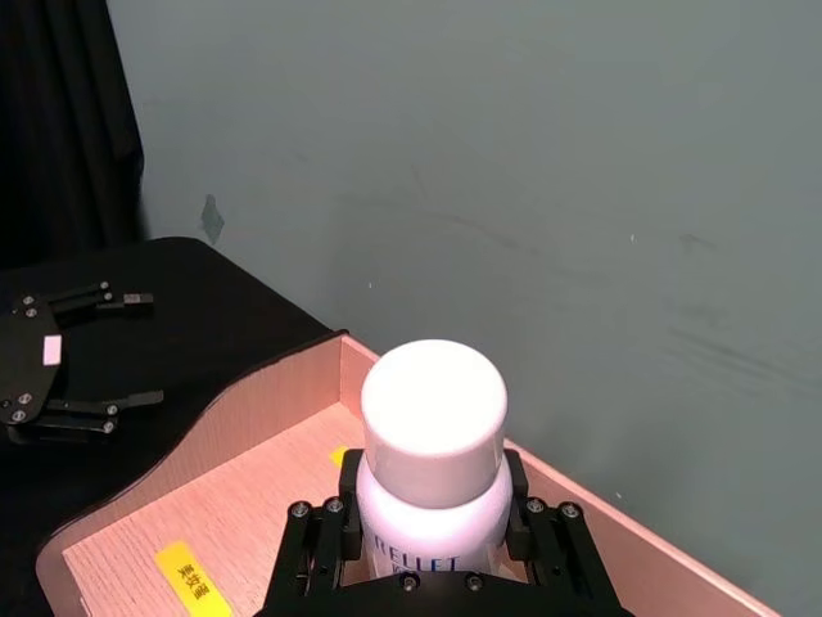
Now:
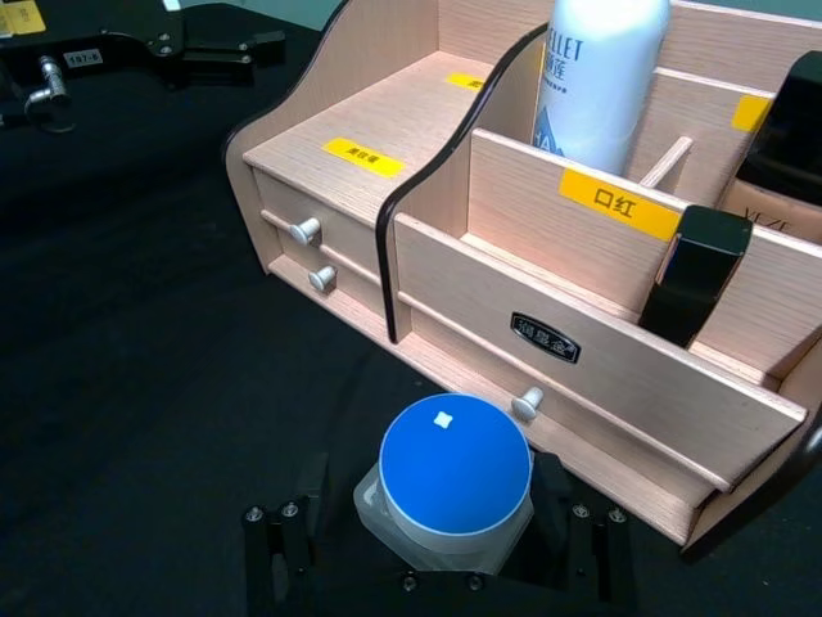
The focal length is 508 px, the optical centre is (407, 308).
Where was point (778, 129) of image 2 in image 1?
out of view
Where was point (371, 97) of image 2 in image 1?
[243, 470]
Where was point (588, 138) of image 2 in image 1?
out of view
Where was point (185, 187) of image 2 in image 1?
[51, 485]
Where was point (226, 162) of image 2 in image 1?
[37, 563]
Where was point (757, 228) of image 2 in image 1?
out of view
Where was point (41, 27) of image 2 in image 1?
out of view
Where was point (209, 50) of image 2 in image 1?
[73, 413]
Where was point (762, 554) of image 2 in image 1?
out of view
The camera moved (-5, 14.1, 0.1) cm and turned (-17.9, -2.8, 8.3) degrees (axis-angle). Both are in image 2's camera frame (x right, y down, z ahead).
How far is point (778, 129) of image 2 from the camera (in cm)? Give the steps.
Same point in image 1: out of view, so can't triangulate
Depth by eye: about 17.5 cm
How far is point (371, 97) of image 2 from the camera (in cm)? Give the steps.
Same point in image 1: (243, 470)
Lens distortion: small
Without the rotation = (243, 470) rotated by (17.9, 2.8, -8.3) degrees = (290, 324)
Shift in y = 324 - 97 = 227 px
Pixels from centre = 324 - 308 = 16 px
Depth = (focal length * move down - pixels from centre * move ahead) / shift = (508 * 14.1 - 16 * 0.1) / 227 = (7162.8 - 1.6) / 227 = 7161.2 / 227 = 31.5 cm
